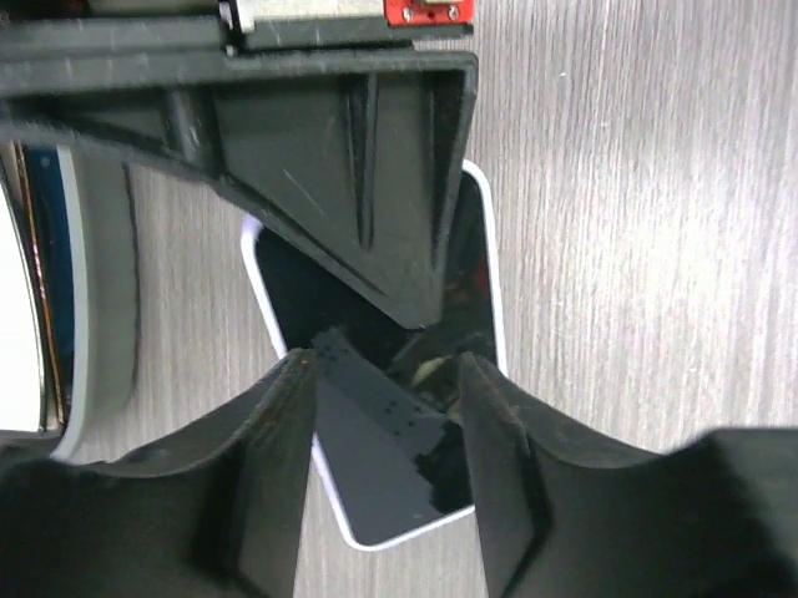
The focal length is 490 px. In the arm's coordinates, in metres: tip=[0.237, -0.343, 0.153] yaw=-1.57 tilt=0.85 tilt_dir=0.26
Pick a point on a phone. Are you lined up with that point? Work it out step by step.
Phone: pixel (389, 454)
Where the gripper would land if lowered straight down: (398, 355)
Offset right in the picture ≈ -0.007 m
Offset up in the picture ≈ -0.039 m
Picture right, in the arm's axes = (cos(yaw), sin(yaw)) = (cos(-1.57), sin(-1.57)) = (0.001, -1.000)
Picture up, in the arm's axes = (-sin(yaw), cos(yaw)) = (1.000, 0.001)
Move = offset right × picture right + offset up × picture up = -0.007 × (0.001, -1.000) + (-0.039) × (1.000, 0.001) = (-0.039, 0.007) m
Target = tip + move = (0.237, -0.343) + (-0.039, 0.007) = (0.198, -0.336) m
Distance to move = √((-0.039)² + 0.007²) = 0.040 m
Lined up (within 0.02 m)? 0.040 ≥ 0.02, so no
